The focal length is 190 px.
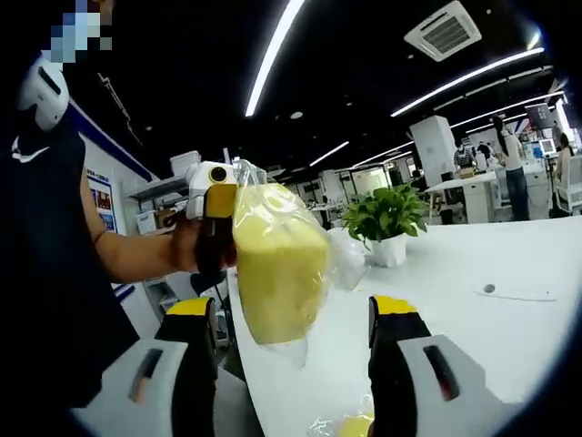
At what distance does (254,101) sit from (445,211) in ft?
12.474

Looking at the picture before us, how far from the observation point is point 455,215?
2.779 metres

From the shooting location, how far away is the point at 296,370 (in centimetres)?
32.0

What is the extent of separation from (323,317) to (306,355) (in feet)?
0.548

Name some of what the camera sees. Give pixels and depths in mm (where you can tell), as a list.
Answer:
- yellow silicone block [277, 273]
- white worktop [473, 309]
- potted plant [386, 220]: 590 mm

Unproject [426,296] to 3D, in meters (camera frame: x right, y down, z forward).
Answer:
(0.380, 0.231, 0.410)

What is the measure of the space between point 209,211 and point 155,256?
19.7 centimetres

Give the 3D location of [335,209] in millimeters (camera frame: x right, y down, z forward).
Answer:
(1330, -156, 5840)

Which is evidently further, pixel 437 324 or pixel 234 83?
pixel 234 83

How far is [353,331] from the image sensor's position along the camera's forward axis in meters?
0.405

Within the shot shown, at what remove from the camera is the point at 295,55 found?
5.785 feet

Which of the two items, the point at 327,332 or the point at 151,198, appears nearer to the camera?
the point at 327,332

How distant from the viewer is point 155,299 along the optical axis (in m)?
1.920

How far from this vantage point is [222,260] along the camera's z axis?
0.244m

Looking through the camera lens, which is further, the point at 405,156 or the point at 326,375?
the point at 405,156

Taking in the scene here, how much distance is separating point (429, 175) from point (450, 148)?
1.026m

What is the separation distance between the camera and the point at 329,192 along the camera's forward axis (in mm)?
6038

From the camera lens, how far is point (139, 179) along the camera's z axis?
238.1 centimetres
